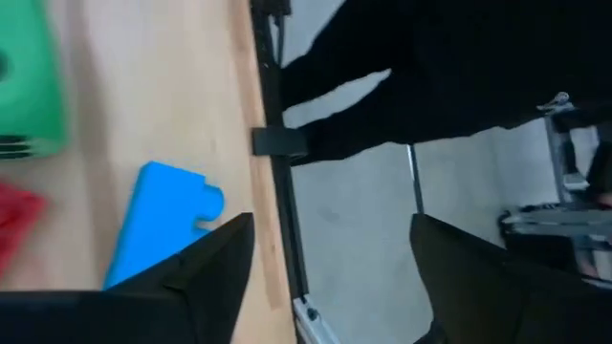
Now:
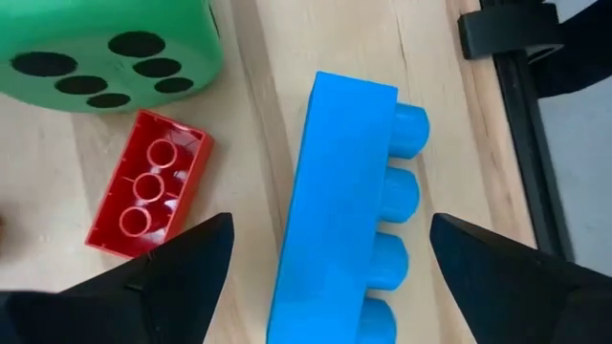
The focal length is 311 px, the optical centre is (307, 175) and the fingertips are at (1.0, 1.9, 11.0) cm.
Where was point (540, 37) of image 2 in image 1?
[297, 148]
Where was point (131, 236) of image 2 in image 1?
out of view
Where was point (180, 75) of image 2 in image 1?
[25, 151]
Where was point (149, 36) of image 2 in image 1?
[17, 138]
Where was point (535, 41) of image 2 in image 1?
[294, 150]
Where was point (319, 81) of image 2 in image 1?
[151, 168]
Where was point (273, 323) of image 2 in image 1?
out of view
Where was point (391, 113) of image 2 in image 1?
[199, 192]
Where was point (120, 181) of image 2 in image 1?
out of view
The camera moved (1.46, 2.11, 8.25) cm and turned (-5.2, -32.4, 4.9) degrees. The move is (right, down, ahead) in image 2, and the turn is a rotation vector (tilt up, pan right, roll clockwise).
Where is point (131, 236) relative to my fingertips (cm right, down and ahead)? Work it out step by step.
Match in image 1: out of view, so can't triangulate
Depth ≈ 13.6 cm
Right of the camera = (x − centre x) × depth ÷ focal length = (131 − 307) × 13.6 ÷ 311 = -7.7 cm
Down from the camera = (y − centre y) × depth ÷ focal length = (236 − 175) × 13.6 ÷ 311 = 2.7 cm
Offset = (right, down, depth) − fingertips = (-7.7, 2.7, 13.6) − (1.0, 1.9, 11.0) = (-8.7, 0.8, 2.6) cm
Would closing now pinch that exact spot? no
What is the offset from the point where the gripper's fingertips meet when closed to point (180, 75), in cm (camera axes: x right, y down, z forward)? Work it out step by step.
Match in image 1: (25, 151)
Lens distortion: small
Corrected for the turn = (25, 151) rotated by (5.2, 32.4, -4.9) degrees = (251, 143)
Disparity in x = 251 − 180 = 71 px
Pixels from centre = 251 − 307 = -56 px
Depth = (focal length × move right − pixels from centre × move ahead) ÷ disparity = (311 × 1.46 − (-56) × 8.25) ÷ 71 = (454.06 − (-462)) ÷ 71 = 916.06 ÷ 71 = 12.9 cm
Right of the camera = (x − centre x) × depth ÷ focal length = (180 − 307) × 12.9 ÷ 311 = -5.3 cm
Down from the camera = (y − centre y) × depth ÷ focal length = (75 − 175) × 12.9 ÷ 311 = -4.1 cm
Offset = (right, down, depth) − fingertips = (-5.3, -4.1, 12.9) − (1.0, 1.9, 11.0) = (-6.3, -6.0, 1.9) cm
Would closing now pinch that exact spot? no
